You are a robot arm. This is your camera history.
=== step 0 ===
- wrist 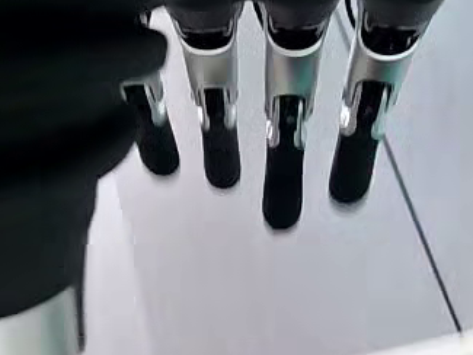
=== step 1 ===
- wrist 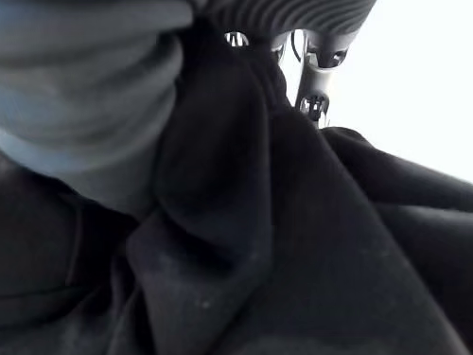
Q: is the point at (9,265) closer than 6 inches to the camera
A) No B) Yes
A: B)
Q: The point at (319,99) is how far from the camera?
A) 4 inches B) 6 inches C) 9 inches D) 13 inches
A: B)
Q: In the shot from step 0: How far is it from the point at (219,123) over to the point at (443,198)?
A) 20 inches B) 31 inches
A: A)
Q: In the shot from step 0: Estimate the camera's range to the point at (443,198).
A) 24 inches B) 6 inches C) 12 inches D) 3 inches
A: A)
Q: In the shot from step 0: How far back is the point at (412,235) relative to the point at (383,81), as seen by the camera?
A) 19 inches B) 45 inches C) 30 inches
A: A)
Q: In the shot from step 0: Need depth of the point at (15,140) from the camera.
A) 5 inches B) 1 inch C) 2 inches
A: C)
